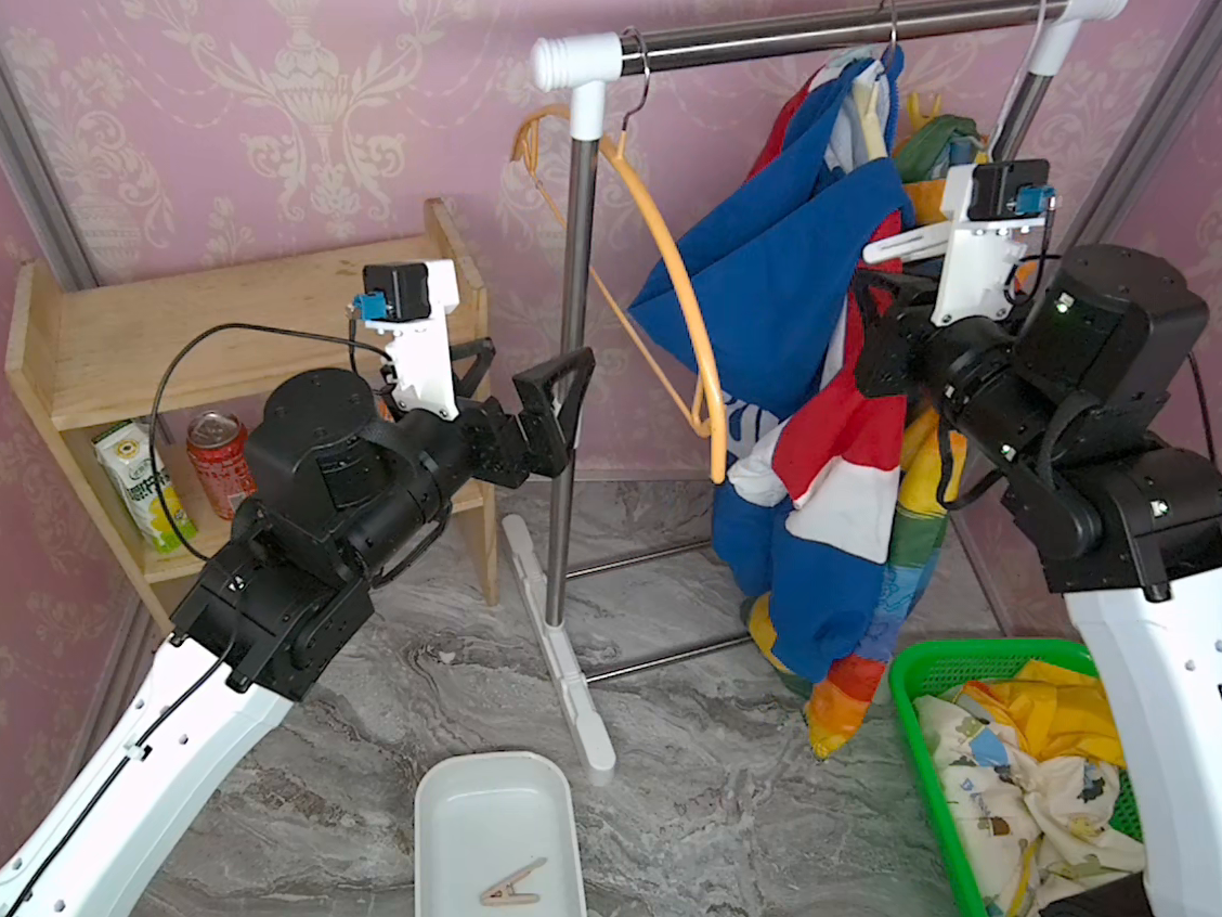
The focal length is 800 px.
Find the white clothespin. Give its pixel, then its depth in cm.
(445, 886), 85.2 cm
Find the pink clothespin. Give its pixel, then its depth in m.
(503, 893), 0.838 m
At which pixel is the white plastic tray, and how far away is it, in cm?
(502, 876), 85.2 cm
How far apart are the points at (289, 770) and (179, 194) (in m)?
0.679
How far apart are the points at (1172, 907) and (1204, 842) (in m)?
0.047
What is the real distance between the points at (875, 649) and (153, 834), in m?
0.620
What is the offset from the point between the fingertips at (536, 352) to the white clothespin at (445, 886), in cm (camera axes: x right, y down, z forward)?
-9.0, 49.3, 29.0
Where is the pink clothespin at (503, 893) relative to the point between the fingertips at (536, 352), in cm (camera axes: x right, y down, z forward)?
-2.9, 49.5, 27.6
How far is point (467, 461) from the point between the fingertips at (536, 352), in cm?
11.2
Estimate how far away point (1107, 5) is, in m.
0.568
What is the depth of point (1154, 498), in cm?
39.8
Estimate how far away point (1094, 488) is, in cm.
40.4
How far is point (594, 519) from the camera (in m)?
1.180
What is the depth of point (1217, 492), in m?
0.403
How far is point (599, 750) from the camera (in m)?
0.907
